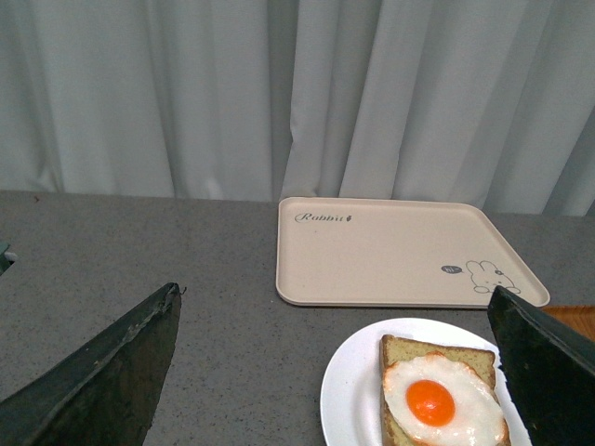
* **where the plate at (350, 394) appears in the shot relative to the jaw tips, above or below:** Below
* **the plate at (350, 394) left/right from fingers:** Right 4.0 cm
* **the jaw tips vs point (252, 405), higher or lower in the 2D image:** Higher
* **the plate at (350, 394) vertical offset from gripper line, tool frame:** Down 24.7 cm
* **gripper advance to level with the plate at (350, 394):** 14.7 cm
